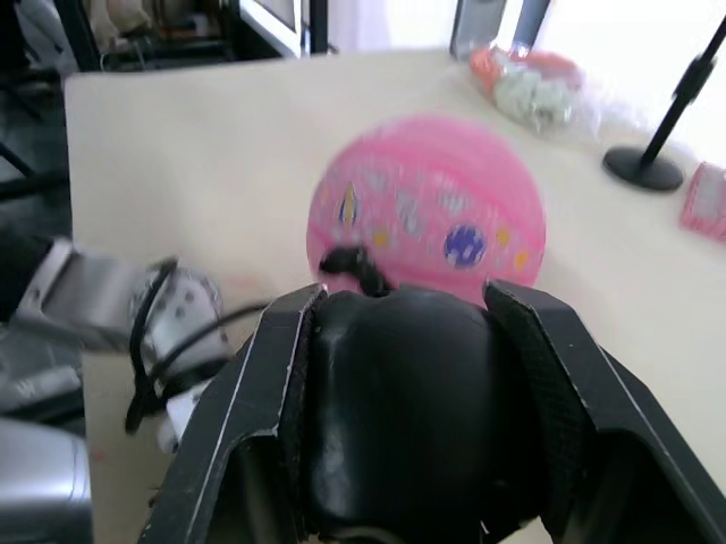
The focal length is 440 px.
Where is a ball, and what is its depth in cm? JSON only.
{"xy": [437, 197], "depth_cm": 26.8}
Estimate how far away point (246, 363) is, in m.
0.07
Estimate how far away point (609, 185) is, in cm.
57.7
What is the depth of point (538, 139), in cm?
64.3
